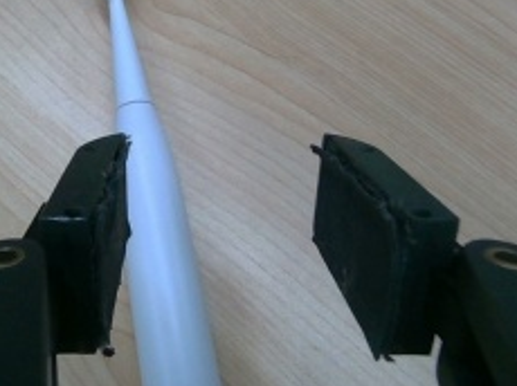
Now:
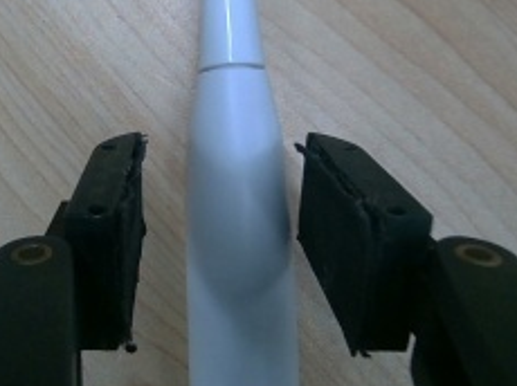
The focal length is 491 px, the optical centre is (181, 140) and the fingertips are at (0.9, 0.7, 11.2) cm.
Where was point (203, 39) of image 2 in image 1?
[116, 92]
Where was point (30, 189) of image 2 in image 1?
[17, 205]
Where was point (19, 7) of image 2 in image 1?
[6, 100]
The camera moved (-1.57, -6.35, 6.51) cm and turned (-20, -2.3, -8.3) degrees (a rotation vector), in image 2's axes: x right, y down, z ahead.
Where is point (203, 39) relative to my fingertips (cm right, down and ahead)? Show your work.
Same point in image 1: (116, 92)
Lens distortion: small
Corrected for the turn = (116, 92) rotated by (20, 2.3, 8.3) degrees = (152, -103)
Disparity in y = -103 − 39 = -142 px
Pixels from centre = -103 − 140 = -243 px
Depth = (focal length × move down − pixels from centre × move ahead) ÷ disparity = (491 × (-6.35) − (-243) × 6.51) ÷ (-142) = (-3117.85 − (-1581.93)) ÷ (-142) = -1535.92 ÷ (-142) = 10.8 cm
Right of the camera = (x − centre x) × depth ÷ focal length = (203 − 181) × 10.8 ÷ 491 = 0.5 cm
Down from the camera = (y − centre y) × depth ÷ focal length = (39 − 140) × 10.8 ÷ 491 = -2.2 cm
Offset = (right, down, depth) − fingertips = (0.5, -2.2, 10.8) − (0.9, 0.7, 11.2) = (-0.4, -2.9, -0.4) cm
Between the fingers? no
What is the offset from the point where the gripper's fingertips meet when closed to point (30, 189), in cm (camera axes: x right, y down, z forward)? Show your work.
Same point in image 1: (17, 205)
Lens distortion: small
Corrected for the turn = (17, 205) rotated by (20, 2.3, 8.3) degrees = (40, 9)
Disparity in y = 9 − 189 = -180 px
Pixels from centre = 9 − 140 = -131 px
Depth = (focal length × move down − pixels from centre × move ahead) ÷ disparity = (491 × (-6.35) − (-131) × 6.51) ÷ (-180) = (-3117.85 − (-852.81)) ÷ (-180) = -2265.04 ÷ (-180) = 12.6 cm
Right of the camera = (x − centre x) × depth ÷ focal length = (30 − 181) × 12.6 ÷ 491 = -3.9 cm
Down from the camera = (y − centre y) × depth ÷ focal length = (189 − 140) × 12.6 ÷ 491 = 1.3 cm
Offset = (right, down, depth) − fingertips = (-3.9, 1.3, 12.6) − (0.9, 0.7, 11.2) = (-4.8, 0.6, 1.4) cm
Between the fingers? maybe
